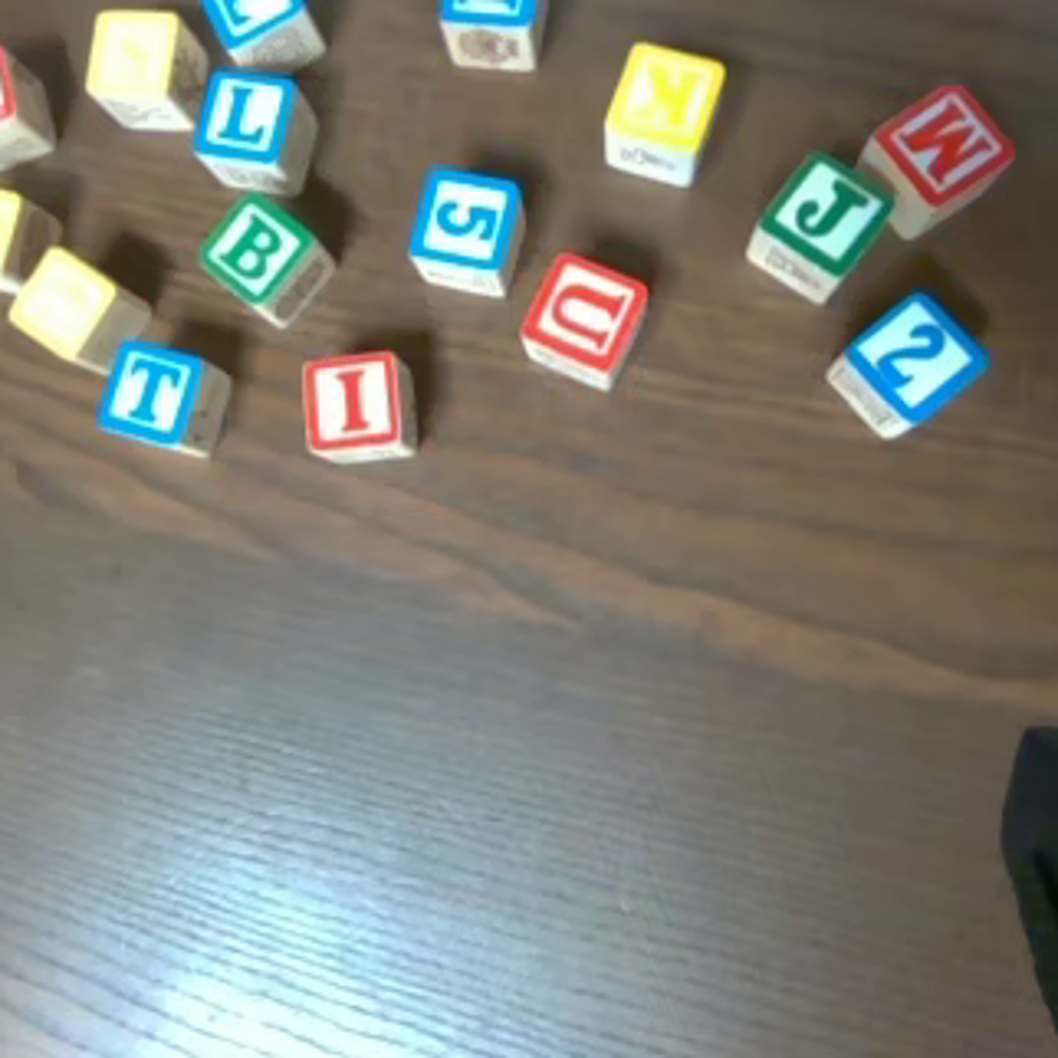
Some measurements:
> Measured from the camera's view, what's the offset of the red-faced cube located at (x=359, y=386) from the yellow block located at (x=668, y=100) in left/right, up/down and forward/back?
9.5 cm to the left; 8.8 cm down; 0.6 cm forward.
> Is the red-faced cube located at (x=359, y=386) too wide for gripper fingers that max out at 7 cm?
Nope.
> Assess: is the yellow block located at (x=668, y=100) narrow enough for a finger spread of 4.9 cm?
Yep.
